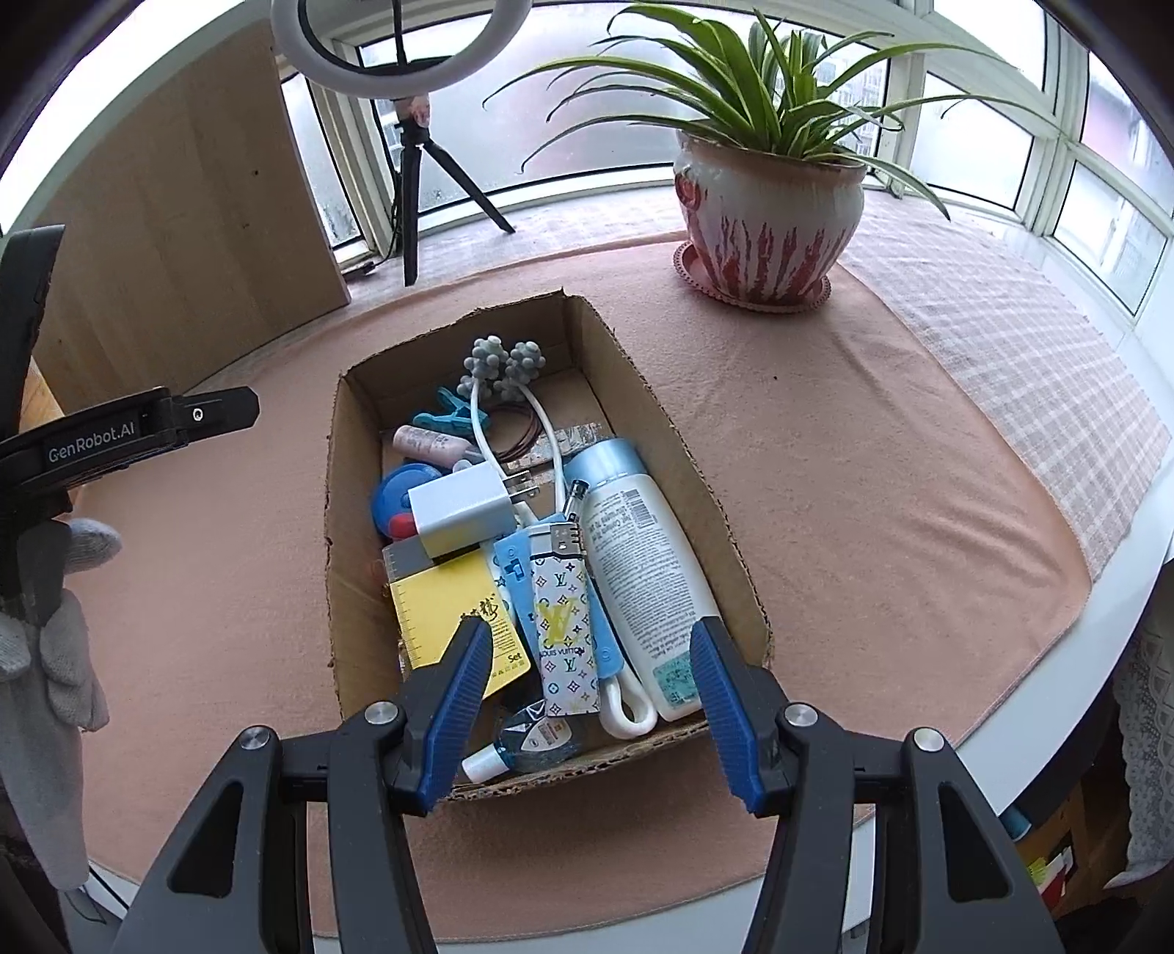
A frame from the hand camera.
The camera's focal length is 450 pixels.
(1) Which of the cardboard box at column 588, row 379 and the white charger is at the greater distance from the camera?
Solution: the cardboard box
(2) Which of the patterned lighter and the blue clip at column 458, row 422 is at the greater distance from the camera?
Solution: the blue clip
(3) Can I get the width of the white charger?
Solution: 3.7 centimeters
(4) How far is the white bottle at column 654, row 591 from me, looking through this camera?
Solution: 18.9 centimeters
